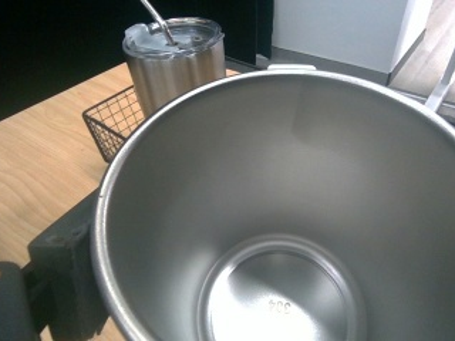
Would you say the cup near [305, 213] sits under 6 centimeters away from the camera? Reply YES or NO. NO
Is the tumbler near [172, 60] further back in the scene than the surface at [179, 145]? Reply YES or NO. YES
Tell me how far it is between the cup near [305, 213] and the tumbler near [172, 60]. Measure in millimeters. Around 189 millimeters.
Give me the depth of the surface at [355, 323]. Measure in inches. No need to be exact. Approximately 4 inches.
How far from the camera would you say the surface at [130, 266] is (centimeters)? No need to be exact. The surface at [130, 266] sits about 7 centimeters away.
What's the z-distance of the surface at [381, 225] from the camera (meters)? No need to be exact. About 0.09 meters.
